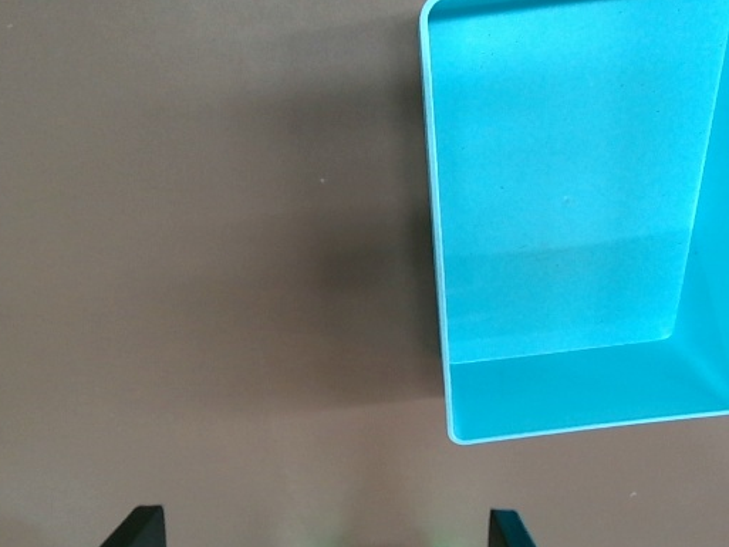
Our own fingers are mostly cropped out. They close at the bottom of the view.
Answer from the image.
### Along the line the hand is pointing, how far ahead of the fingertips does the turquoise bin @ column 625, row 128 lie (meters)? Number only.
0.277

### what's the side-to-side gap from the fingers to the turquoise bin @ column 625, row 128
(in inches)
right 8.3

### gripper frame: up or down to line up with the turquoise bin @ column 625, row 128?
up

